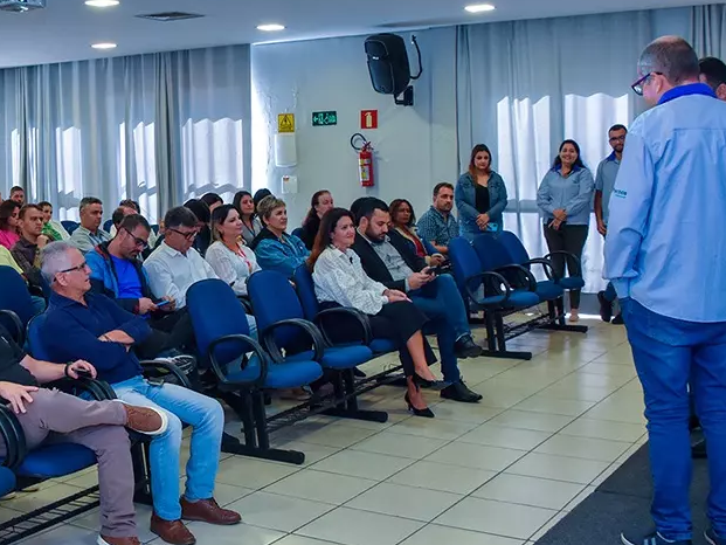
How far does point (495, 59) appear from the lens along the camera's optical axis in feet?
31.6

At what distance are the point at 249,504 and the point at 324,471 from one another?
1.75 feet

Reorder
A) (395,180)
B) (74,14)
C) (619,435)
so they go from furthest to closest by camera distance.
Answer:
(395,180), (74,14), (619,435)

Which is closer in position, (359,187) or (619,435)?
(619,435)

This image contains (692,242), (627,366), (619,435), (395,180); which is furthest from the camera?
(395,180)

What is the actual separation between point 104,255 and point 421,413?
192cm

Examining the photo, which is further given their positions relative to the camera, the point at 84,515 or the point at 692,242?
the point at 84,515

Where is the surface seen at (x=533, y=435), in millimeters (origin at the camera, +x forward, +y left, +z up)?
(5267, -859, -821)

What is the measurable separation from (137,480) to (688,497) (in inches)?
84.6

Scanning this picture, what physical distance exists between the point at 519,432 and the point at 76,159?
8.32 meters

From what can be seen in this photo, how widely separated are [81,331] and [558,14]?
6307mm

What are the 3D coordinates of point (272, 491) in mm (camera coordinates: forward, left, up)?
(4443, 385, -936)

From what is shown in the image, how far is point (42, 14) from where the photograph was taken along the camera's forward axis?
829cm

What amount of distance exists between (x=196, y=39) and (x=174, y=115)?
54.6 inches

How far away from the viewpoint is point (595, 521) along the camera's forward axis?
3.97 m

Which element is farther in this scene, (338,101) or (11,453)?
(338,101)

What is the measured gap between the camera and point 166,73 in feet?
37.2

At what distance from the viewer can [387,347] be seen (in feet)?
18.4

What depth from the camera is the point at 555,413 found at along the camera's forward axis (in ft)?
18.7

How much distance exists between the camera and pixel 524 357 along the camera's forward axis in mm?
7243

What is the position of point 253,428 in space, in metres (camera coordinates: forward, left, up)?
(4.98, 0.53, -0.75)

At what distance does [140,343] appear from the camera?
4545mm

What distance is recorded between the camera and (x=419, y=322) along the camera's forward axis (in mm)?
5672
